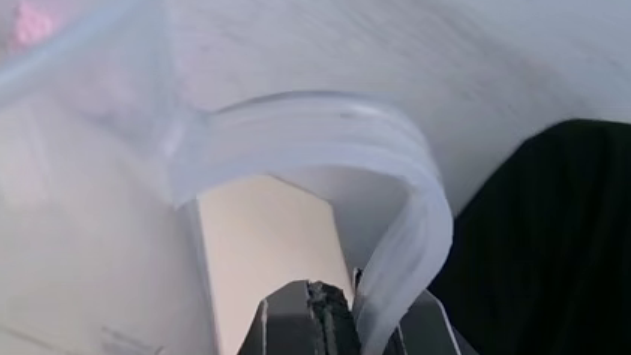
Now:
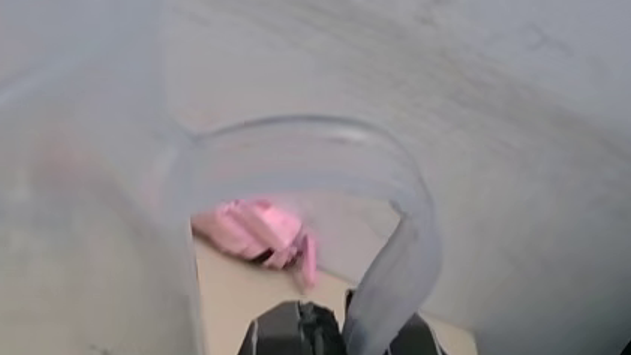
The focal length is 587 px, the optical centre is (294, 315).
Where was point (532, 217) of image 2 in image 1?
[387, 93]
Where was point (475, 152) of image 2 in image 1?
[338, 21]
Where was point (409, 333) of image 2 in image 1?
on the gripper
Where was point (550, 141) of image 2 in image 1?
[406, 17]
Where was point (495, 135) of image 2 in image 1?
[356, 6]
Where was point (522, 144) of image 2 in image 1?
[381, 18]
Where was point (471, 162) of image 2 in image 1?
[333, 31]
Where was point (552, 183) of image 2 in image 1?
[406, 60]
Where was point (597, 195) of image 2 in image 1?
[445, 75]
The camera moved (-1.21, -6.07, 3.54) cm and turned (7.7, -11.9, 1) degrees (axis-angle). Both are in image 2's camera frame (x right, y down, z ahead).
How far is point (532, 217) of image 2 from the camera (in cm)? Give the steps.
Same point in image 1: (387, 93)
Lens distortion: small
With the camera's turn undone = (387, 93) rotated by (-7.7, 11.9, -1) degrees = (508, 167)
Disparity in y = 167 − 217 = -50 px
Pixels from centre = 167 − 315 = -148 px
Depth = (focal length × move down − pixels from centre × move ahead) ÷ disparity = (587 × (-6.07) − (-148) × 3.54) ÷ (-50) = (-3563.09 − (-523.92)) ÷ (-50) = -3039.17 ÷ (-50) = 60.8 cm
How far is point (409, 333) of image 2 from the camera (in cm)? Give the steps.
Same point in image 1: it moves with the camera, so can't triangulate
Depth by eye ≈ 7.2 cm
